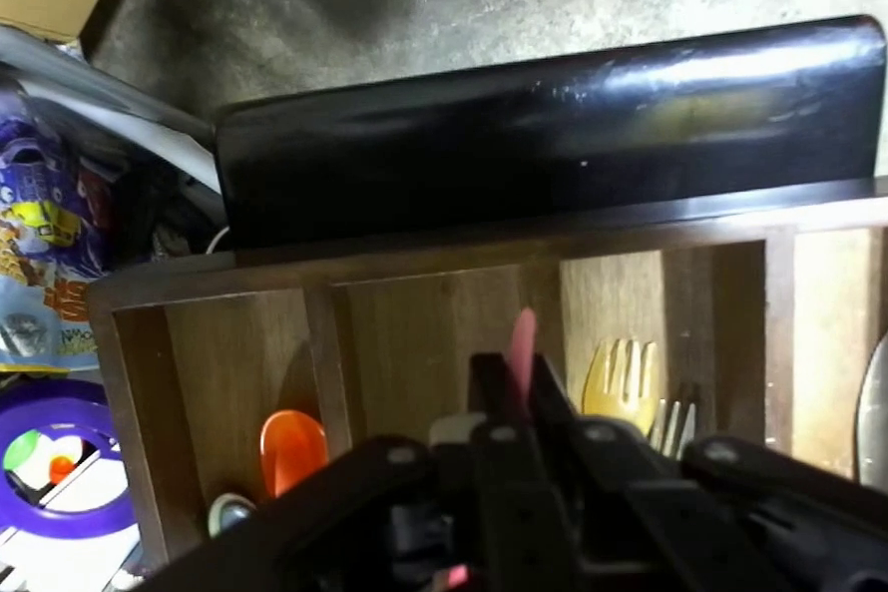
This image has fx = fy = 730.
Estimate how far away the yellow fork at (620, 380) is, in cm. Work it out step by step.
True size: about 2.5 cm
Edges: (589, 373), (657, 390)
Apparent size = sqrt((657 - 589)^2 + (390 - 373)^2) = 70 px
Depth = focal length * true size / apparent size = 730 * 2.5 / 70 = 26.1 cm
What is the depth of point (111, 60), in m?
0.916
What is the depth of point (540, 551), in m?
0.091
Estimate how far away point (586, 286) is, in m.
0.261
